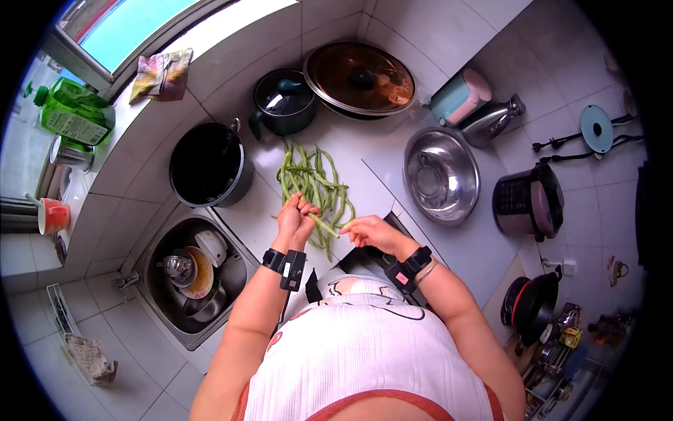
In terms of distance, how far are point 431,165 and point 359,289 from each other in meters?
0.502

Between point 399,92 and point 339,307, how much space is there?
60.0 cm

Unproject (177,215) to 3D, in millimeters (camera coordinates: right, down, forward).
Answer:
(-480, -4, 585)

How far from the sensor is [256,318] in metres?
0.325

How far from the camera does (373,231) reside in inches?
16.32

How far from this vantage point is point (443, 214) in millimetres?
647

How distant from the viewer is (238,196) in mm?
603

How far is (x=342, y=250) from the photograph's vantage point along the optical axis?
0.640 m

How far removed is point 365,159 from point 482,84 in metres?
0.503

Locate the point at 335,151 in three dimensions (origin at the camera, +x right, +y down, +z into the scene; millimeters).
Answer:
(35, -198, 636)

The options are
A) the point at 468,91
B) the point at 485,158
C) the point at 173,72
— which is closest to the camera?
the point at 173,72

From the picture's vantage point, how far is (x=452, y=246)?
0.646 meters

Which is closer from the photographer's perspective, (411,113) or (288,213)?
(288,213)

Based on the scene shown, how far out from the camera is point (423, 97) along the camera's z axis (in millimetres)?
525

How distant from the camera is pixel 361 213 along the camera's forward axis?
65.4 centimetres

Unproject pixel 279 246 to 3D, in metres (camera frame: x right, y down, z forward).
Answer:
(-0.082, 0.055, 0.389)

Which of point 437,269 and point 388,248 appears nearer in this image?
point 437,269

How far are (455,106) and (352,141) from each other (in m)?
0.384

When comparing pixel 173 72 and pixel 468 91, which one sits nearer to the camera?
pixel 173 72

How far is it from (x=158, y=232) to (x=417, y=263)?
0.769 m

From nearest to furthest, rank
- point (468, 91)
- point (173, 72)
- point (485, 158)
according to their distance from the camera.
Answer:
1. point (173, 72)
2. point (468, 91)
3. point (485, 158)

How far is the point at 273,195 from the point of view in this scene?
61.6 centimetres

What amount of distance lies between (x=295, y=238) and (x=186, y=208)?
1.444 ft
